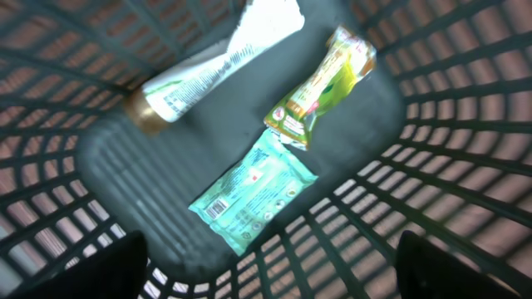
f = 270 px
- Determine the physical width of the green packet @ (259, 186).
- That'd be about 7.5 centimeters.
